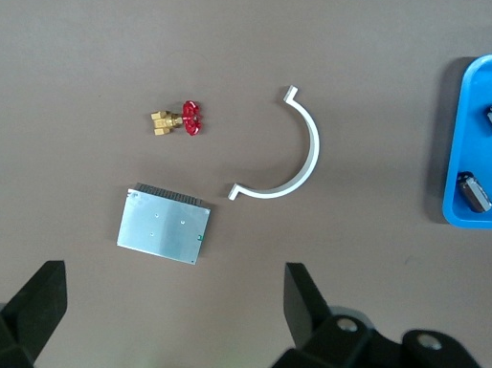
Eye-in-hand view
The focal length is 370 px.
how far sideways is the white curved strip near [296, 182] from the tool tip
6.3 inches right
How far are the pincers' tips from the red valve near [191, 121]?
15.4 inches
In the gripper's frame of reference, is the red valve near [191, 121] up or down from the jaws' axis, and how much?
2.3 inches up
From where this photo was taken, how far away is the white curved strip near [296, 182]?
22.5 inches
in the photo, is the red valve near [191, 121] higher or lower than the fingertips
higher
